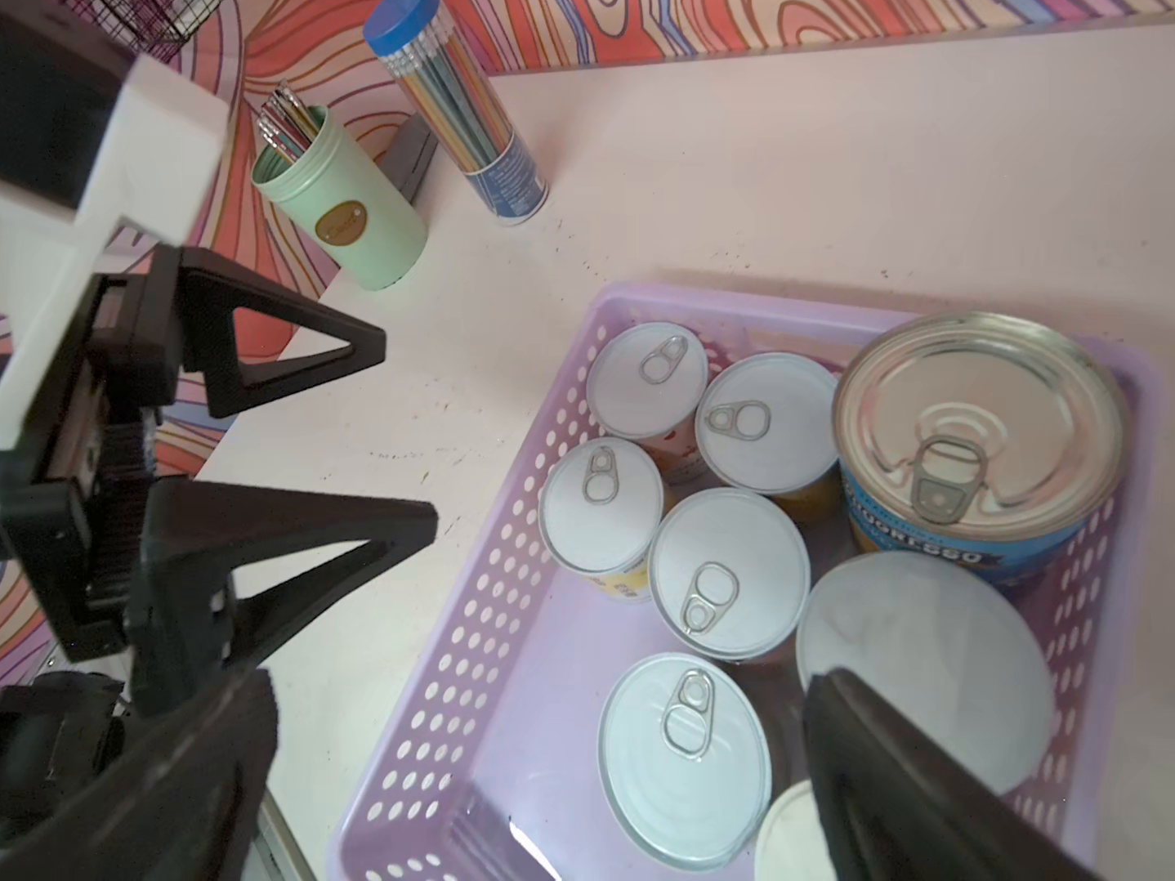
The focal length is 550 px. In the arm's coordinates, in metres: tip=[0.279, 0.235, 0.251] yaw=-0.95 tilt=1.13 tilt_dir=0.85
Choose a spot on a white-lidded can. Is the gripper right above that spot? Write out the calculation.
White-lidded can: pixel (681, 740)
Spot straight below the gripper: (739, 762)
Offset right in the picture ≈ -0.024 m
Offset up in the picture ≈ 0.008 m
Picture right, in the arm's axes = (cos(yaw), sin(yaw)) = (cos(-0.95), sin(-0.95)) = (0.582, -0.813)
Picture up, in the arm's axes = (-sin(yaw), cos(yaw)) = (0.813, 0.582)
Move = offset right × picture right + offset up × picture up = -0.024 × (0.582, -0.813) + 0.008 × (0.813, 0.582) = (-0.007, 0.024) m
Goal = tip + move = (0.279, 0.235) + (-0.007, 0.024) = (0.272, 0.259) m
Distance to move = √((-0.007)² + 0.024²) = 0.025 m
Lined up (within 0.02 m)? 0.025 ≥ 0.02, so no
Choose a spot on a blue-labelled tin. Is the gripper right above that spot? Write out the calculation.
Blue-labelled tin: pixel (980, 419)
Spot straight below the gripper: (739, 762)
Offset right in the picture ≈ 0.115 m
Offset up in the picture ≈ 0.096 m
Picture right, in the arm's axes = (cos(yaw), sin(yaw)) = (cos(-0.95), sin(-0.95)) = (0.582, -0.813)
Picture up, in the arm's axes = (-sin(yaw), cos(yaw)) = (0.813, 0.582)
Move = offset right × picture right + offset up × picture up = 0.115 × (0.582, -0.813) + 0.096 × (0.813, 0.582) = (0.145, -0.038) m
Goal = tip + move = (0.279, 0.235) + (0.145, -0.038) = (0.424, 0.197) m
Distance to move = √(0.145² + (-0.038)²) = 0.150 m
Lined up (within 0.02 m)? 0.150 ≥ 0.02, so no
